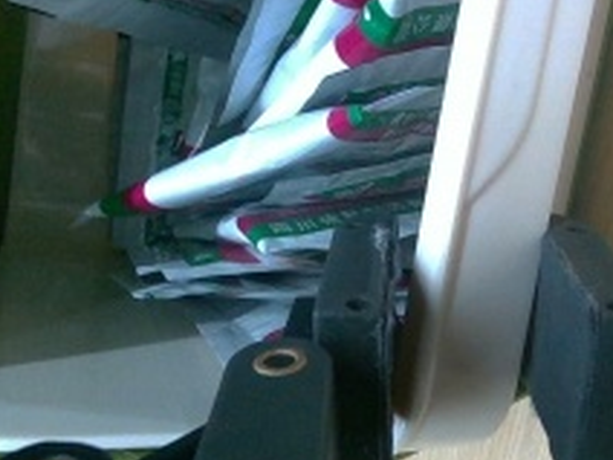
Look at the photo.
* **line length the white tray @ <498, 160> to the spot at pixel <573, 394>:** 3 cm
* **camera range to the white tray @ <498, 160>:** 8 cm
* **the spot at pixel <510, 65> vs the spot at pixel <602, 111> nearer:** the spot at pixel <510, 65>
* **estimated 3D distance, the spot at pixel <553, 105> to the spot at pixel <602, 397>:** 4 cm
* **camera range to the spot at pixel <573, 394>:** 7 cm
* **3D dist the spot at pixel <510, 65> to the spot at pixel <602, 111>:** 7 cm
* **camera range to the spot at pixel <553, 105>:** 8 cm
